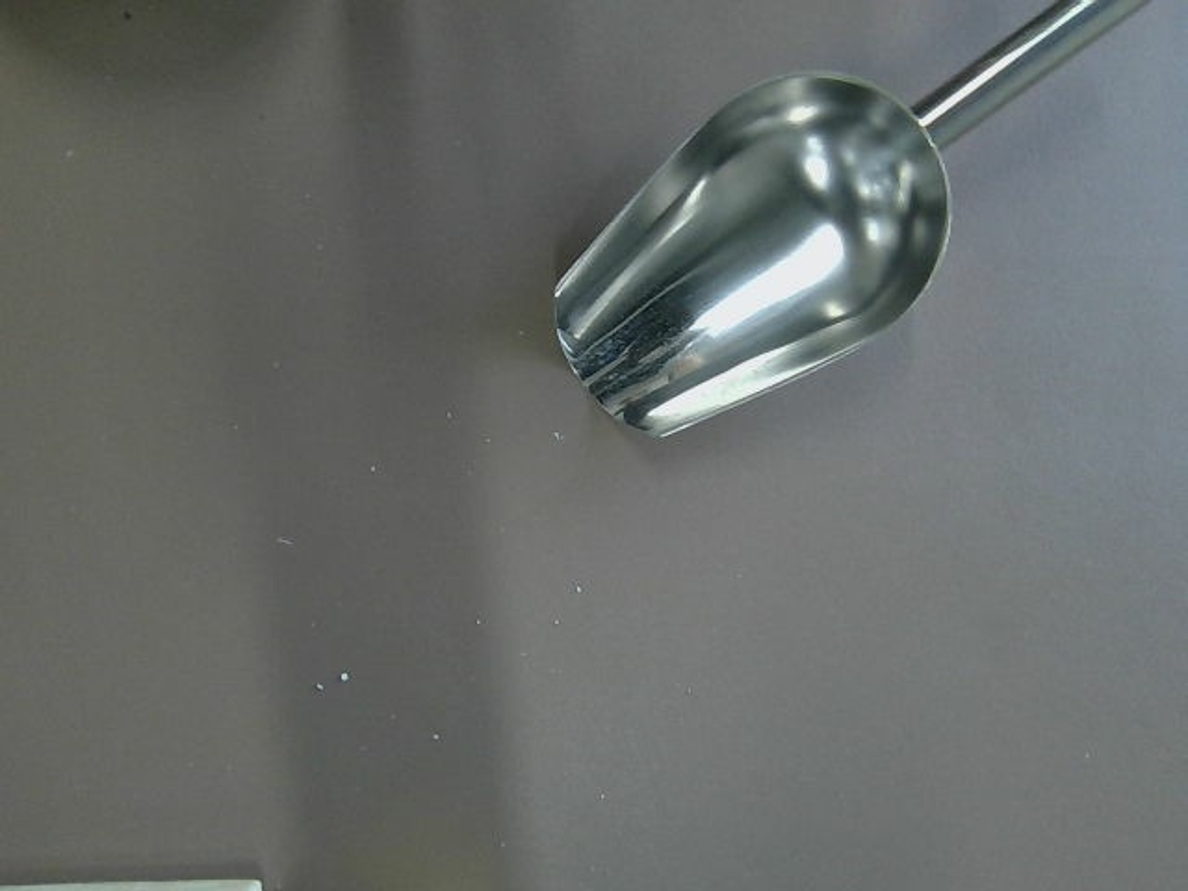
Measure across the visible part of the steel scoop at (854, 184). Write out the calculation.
True size: about 9.0 cm
Endpoints: (755, 85), (936, 266)
Apparent size = sqrt((936 - 755)^2 + (266 - 85)^2) = 256 px
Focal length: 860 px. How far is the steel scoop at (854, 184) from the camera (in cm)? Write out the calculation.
Depth = focal length * true size / apparent size = 860 * 9.0 / 256 = 30.2 cm
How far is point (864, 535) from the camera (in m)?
0.345
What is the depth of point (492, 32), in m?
0.335
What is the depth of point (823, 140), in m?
0.307
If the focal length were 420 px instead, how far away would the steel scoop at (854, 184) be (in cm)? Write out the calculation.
Depth = focal length * true size / apparent size = 420 * 9.0 / 256 = 14.8 cm
